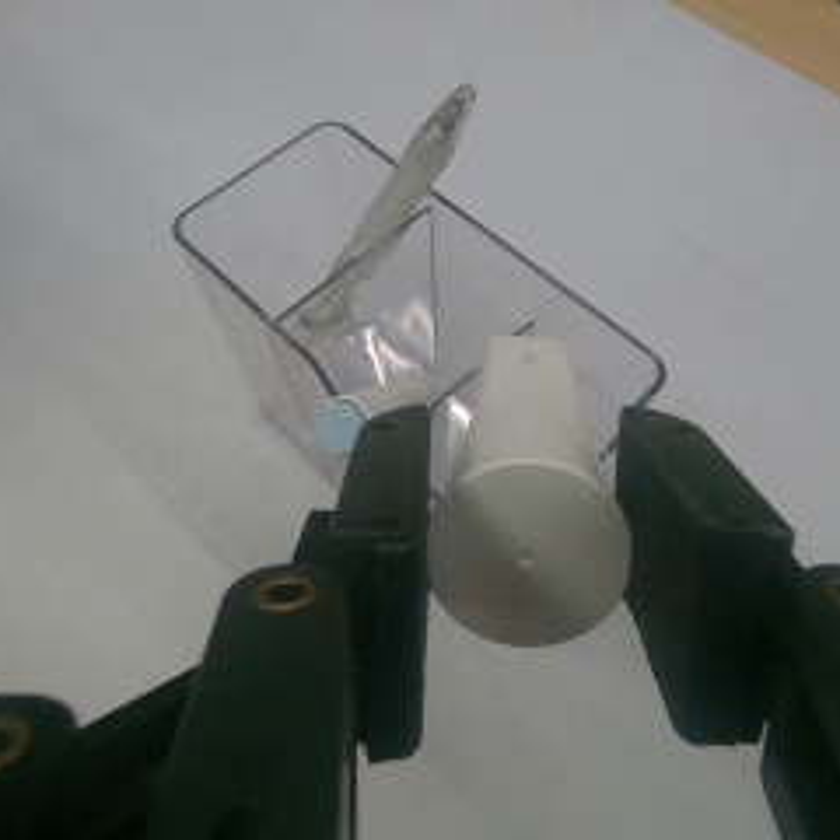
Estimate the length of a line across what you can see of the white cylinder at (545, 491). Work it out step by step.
Real size ≈ 1.6 cm
Opposite edges: (449, 491), (607, 491)
Size in the image = 607 − 449 = 158 px
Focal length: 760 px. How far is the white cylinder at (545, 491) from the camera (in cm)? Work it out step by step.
Distance = focal length × real size / size in the image = 760 × 1.6 / 158 = 7.7 cm
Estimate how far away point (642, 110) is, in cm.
37.7
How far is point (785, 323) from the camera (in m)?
0.316
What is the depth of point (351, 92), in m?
0.384
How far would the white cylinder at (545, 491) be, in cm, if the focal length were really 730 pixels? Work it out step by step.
Distance = focal length × real size / size in the image = 730 × 1.6 / 158 = 7.4 cm
